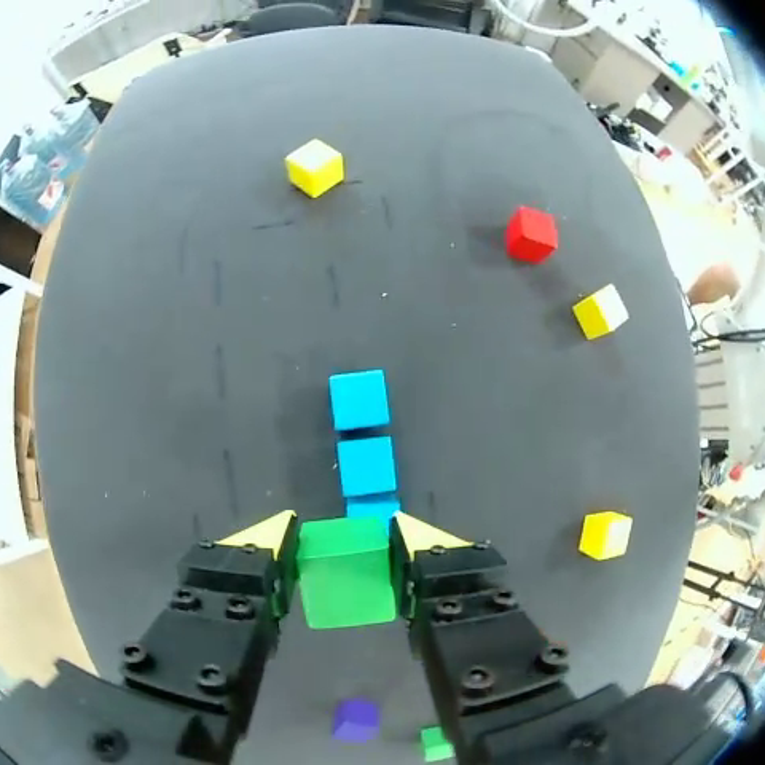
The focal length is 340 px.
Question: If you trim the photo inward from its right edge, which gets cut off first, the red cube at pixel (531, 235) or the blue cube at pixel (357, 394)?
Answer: the red cube

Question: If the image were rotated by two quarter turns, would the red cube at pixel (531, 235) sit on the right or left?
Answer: left

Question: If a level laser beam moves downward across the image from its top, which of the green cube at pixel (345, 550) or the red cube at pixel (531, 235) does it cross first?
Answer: the red cube

